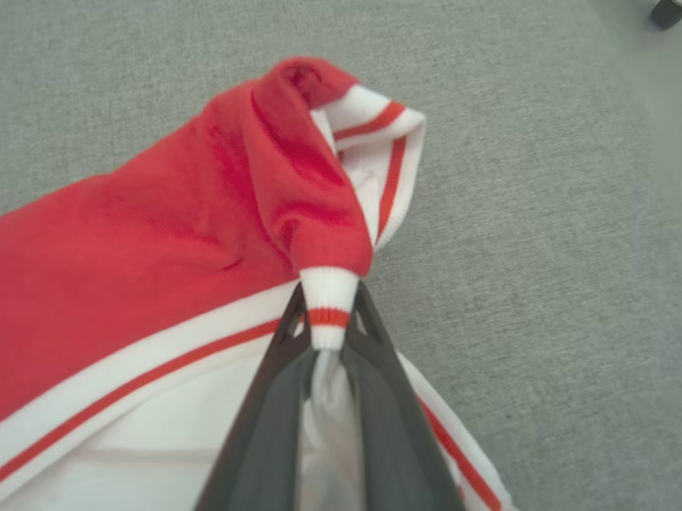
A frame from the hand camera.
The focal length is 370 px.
Prompt: Could you estimate how far point (537,407) is from the camera in centimetres?
Response: 12.8 centimetres

Prompt: What's the depth of point (656,341) in this frame in centimetres?
Response: 13.6 centimetres

Prompt: What is the true 3D distance from point (657,180) to point (537,407) in centimetres?
Response: 10.1 centimetres

Prompt: Depth estimate for point (637,305), please. Report lengths in centimetres.
Response: 13.8 centimetres

Prompt: Quick one: depth of point (638,358) in centimetres?
Response: 13.4 centimetres

Prompt: Please report the distance between the lens and point (516,207). Report lengths in centimetres.
Response: 14.4 centimetres

Prompt: distance point (637,305) and point (638,358)
Report lengths in centimetres.
Response: 1.9 centimetres

Prompt: how far away is point (486,77) from the camera in this shot
Report lengths in centimetres.
Response: 15.8 centimetres

